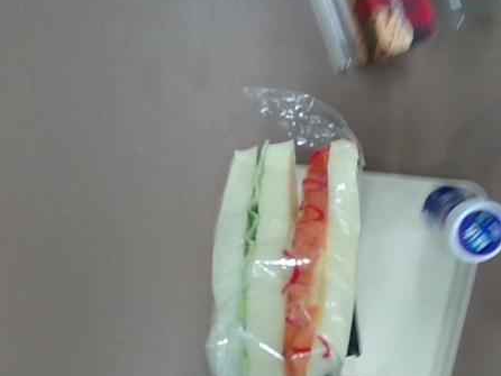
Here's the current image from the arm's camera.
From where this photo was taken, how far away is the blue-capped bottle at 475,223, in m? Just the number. 0.37
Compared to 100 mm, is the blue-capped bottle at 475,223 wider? No.
